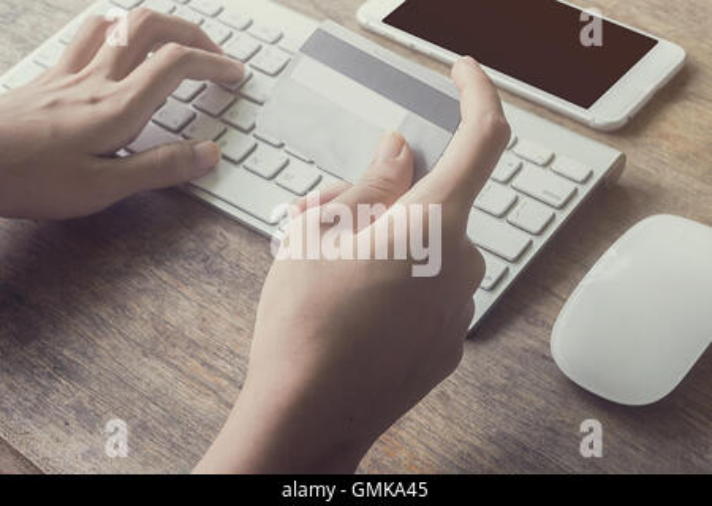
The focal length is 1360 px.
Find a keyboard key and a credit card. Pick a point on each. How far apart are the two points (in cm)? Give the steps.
Keyboard key: at (247, 192), depth ≈ 59.4 cm
Credit card: at (358, 103), depth ≈ 57.4 cm
Offset across the image ≈ 6.1 cm
Depth offset = 59.4 − 57.4 = 2.0 cm
Straight-line distance = √(offset across the image² + depth offset²) = √(6.1² + 2.0²) = 6.4 cm
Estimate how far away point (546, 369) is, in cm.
53.8
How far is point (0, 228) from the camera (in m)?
0.604
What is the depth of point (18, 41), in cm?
68.8
